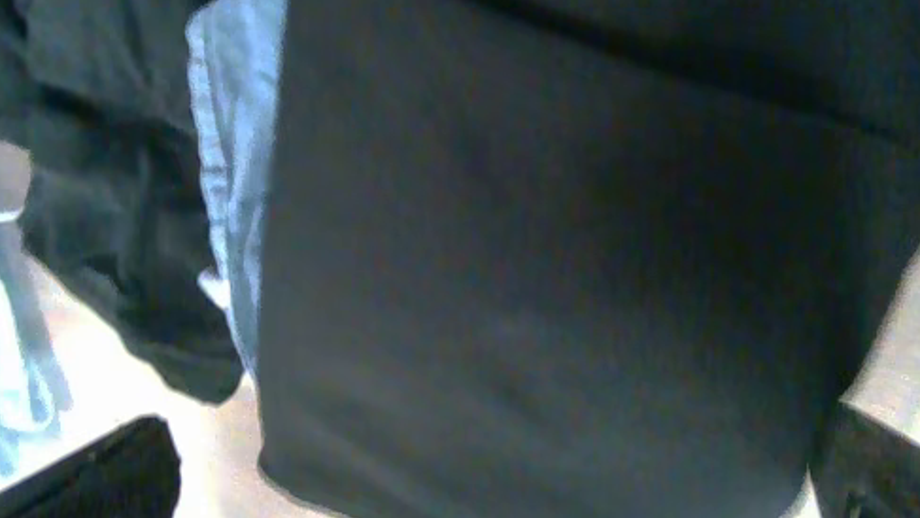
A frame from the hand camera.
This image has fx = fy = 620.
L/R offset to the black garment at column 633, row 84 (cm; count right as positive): 3.1
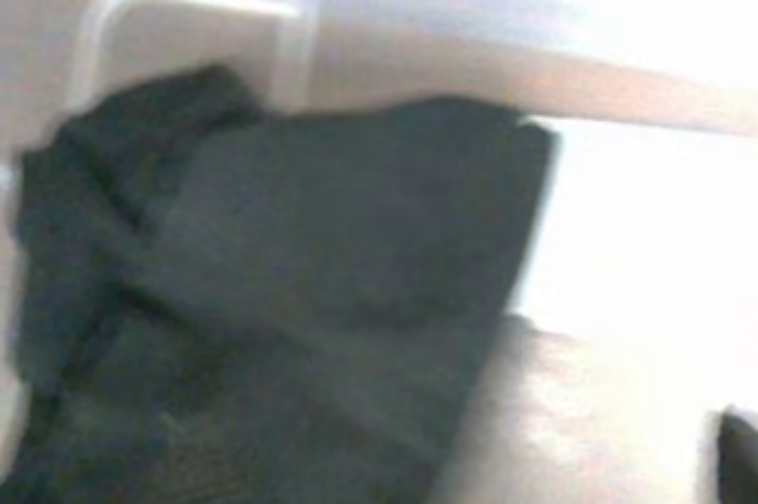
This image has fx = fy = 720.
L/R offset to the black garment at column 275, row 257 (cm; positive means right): -5.1
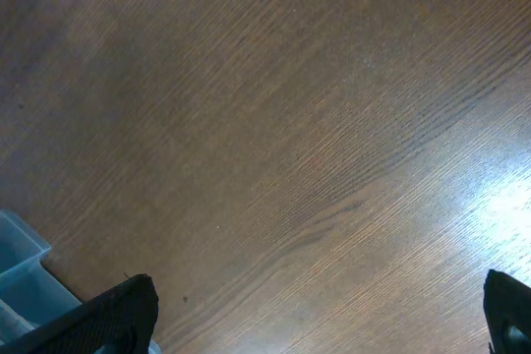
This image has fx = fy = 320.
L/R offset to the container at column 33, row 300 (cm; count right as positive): -29.2
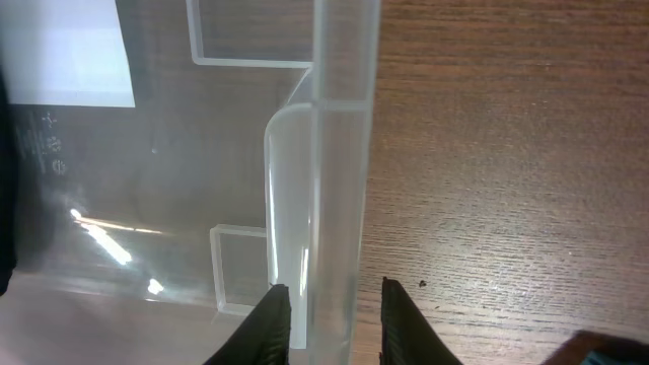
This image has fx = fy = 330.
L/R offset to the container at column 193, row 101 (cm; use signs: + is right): -7.7
